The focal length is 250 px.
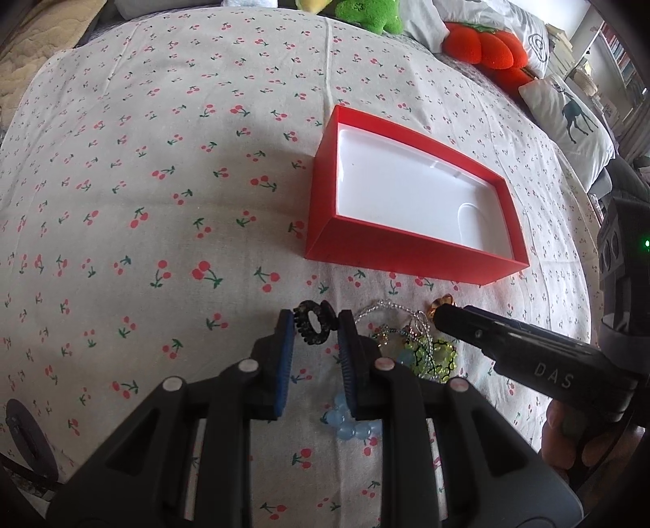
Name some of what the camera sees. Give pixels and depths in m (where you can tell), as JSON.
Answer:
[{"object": "cherry-print cloth", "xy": [142, 182], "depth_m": 0.146}, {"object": "small black beaded ring", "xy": [313, 325]}]

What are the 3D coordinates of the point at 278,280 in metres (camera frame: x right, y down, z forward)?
(-0.021, 0.015, 0.147)

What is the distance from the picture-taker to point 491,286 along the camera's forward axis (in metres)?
0.196

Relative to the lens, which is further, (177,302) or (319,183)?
(319,183)

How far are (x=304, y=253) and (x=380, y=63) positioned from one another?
11.66 inches

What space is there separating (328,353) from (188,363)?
0.081 metres

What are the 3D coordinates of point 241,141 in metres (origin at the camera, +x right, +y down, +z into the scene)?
(-0.058, -0.091, 0.179)

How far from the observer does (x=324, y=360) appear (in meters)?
0.137

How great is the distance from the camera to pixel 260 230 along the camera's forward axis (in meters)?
0.155

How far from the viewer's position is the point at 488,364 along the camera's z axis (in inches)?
6.38

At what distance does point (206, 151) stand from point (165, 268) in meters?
0.096

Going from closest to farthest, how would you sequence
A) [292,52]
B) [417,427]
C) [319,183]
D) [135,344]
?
[417,427] → [135,344] → [319,183] → [292,52]

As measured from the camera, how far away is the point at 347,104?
0.223 meters

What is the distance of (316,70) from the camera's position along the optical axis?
0.240 m

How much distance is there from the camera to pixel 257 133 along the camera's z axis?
0.602ft

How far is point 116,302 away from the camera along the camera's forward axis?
0.374 ft

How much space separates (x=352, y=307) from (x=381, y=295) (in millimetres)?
25
